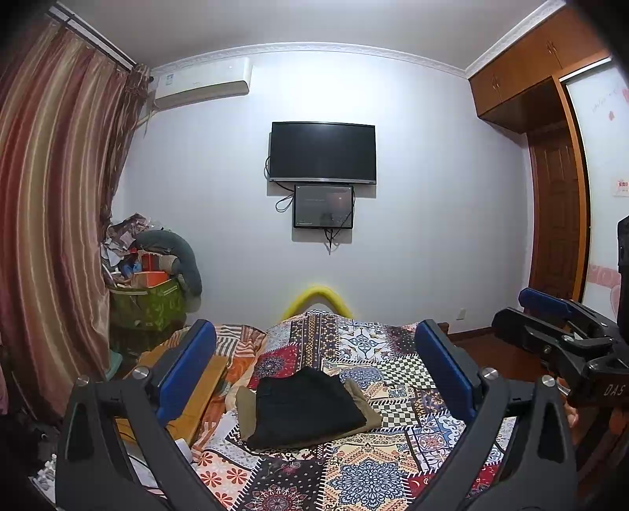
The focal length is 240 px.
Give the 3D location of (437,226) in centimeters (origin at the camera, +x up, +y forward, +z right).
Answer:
(21.1, 169.6, 94.1)

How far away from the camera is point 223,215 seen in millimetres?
1649

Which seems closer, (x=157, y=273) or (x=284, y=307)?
(x=157, y=273)

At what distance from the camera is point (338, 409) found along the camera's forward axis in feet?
1.485

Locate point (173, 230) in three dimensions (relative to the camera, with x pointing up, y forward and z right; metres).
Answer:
(0.181, 1.638, -1.107)

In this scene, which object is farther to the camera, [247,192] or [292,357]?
[247,192]

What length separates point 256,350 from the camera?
1.001 m

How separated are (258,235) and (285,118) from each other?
0.893 m

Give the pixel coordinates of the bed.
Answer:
(370,472)

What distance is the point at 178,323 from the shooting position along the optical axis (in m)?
1.504

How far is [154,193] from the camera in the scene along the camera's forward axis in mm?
1603

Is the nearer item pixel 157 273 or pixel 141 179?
pixel 157 273

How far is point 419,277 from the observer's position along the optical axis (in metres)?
1.740

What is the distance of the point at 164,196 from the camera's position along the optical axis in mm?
1610

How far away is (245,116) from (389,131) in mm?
1102

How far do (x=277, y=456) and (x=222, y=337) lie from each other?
0.766 m

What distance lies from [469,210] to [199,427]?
2.174 metres

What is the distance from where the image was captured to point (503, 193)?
1677 millimetres
